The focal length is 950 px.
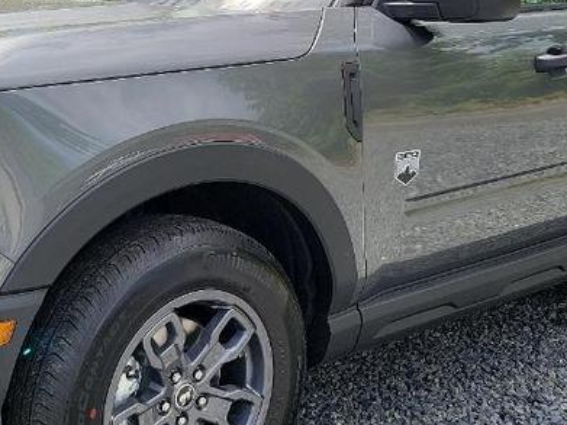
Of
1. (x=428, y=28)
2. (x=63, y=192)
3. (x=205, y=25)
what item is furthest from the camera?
(x=428, y=28)

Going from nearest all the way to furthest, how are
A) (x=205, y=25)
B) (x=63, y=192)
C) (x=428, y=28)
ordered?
(x=63, y=192) < (x=205, y=25) < (x=428, y=28)

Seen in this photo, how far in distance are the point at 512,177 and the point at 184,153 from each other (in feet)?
4.33

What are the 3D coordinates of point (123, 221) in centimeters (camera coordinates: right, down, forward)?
(-38, 2, 221)

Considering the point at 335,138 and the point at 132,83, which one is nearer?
the point at 132,83

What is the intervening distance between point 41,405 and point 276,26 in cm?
110

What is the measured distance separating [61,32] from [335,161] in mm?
803

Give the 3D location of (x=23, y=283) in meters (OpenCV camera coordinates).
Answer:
(-0.53, 0.15, 1.92)

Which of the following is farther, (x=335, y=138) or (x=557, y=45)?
(x=557, y=45)

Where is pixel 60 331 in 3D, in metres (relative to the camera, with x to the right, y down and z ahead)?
(-0.48, 0.26, 2.02)

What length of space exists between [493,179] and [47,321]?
1.55 metres

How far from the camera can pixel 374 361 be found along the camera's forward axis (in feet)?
11.9

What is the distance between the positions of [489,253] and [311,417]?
778 millimetres

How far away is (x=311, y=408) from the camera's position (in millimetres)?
3220

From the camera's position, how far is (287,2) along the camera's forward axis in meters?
2.60

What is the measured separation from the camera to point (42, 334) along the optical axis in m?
2.02

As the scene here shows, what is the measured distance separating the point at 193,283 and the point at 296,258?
475mm

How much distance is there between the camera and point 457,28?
2.84 m

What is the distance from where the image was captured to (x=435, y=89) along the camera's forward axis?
2.74 m

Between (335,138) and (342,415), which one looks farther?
(342,415)

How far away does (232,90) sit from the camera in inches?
89.1

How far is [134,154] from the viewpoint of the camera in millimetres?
2068

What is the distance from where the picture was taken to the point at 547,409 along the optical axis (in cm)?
333
